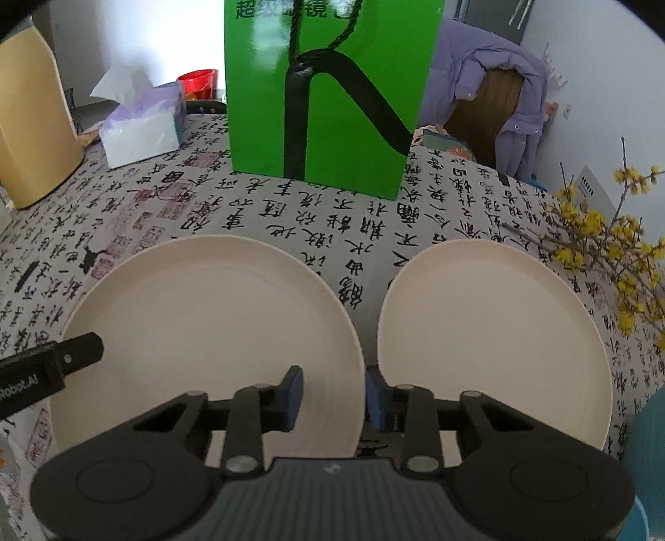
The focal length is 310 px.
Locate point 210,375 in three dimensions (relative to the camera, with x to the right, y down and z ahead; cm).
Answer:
(-7.1, 4.4, 16.7)

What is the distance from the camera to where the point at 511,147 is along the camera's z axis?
717 millimetres

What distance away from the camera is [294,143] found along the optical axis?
0.265 m

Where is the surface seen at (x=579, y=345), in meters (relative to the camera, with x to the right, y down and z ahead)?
(0.213, 0.039, 0.202)

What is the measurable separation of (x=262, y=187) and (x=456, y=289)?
0.205 meters

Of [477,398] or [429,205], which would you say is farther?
[429,205]

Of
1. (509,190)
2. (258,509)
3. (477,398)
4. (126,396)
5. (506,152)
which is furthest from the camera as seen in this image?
(506,152)

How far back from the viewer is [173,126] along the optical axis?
0.974ft

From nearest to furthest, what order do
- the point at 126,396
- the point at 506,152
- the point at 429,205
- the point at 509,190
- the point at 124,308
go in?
the point at 126,396
the point at 124,308
the point at 429,205
the point at 509,190
the point at 506,152

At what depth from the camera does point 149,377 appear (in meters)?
0.160

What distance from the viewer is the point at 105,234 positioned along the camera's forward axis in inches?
9.48

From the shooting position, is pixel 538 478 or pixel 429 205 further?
pixel 429 205

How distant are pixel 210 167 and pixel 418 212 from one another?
23.1cm

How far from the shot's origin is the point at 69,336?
13.7 cm

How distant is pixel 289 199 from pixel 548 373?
0.277 metres

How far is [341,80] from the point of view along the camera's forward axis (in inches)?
8.11

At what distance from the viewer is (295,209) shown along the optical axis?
0.274 m

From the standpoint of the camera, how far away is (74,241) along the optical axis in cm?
23.3

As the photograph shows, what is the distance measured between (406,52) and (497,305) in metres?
0.218

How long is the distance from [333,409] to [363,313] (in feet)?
0.282

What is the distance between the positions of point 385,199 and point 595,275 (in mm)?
278

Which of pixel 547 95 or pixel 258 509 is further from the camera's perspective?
pixel 547 95

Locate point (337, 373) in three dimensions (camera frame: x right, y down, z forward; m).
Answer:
(0.002, 0.038, 0.158)
